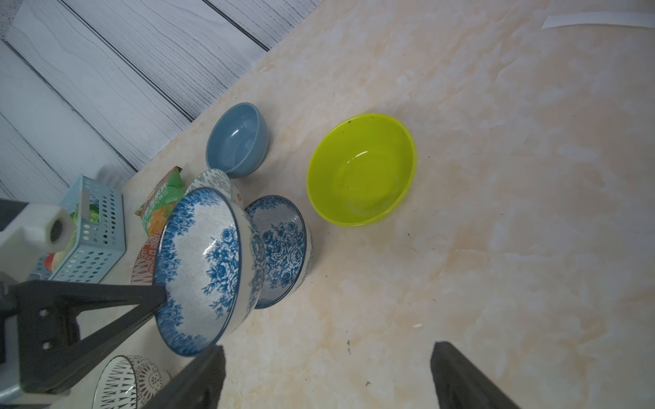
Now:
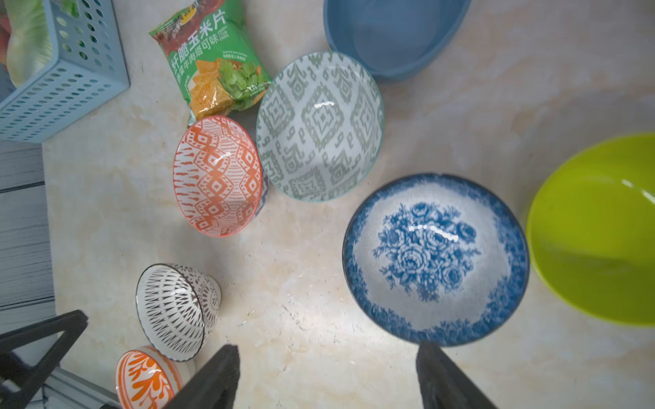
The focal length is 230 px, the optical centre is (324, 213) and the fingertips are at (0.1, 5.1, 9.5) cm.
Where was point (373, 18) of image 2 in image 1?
[230, 148]
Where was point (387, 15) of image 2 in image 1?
[239, 145]
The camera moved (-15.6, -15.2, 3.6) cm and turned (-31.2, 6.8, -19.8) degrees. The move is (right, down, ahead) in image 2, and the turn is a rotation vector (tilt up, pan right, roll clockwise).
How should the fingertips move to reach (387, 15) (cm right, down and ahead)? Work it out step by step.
Same point in image 1: (239, 145)
Lens distortion: small
Without the rotation = (239, 145) rotated by (31.2, -6.8, 19.8) degrees = (229, -104)
Shift in x = 229 - 387 = -158 px
Pixels from centre = 229 - 324 = -95 px
Depth = (focal length * move right - pixels from centre * move ahead) / shift = (230 * (-15.6) - (-95) * 3.6) / (-158) = (-3588 - (-342)) / (-158) = -3246 / (-158) = 20.5 cm
Right of the camera: about 5.6 cm
Down from the camera: about -16.6 cm
Offset = (right, down, depth) - fingertips = (5.6, -16.6, 20.5) - (0.1, 5.1, 9.5) = (5.5, -21.7, 11.0) cm
Would the fingertips close on that exact spot? no
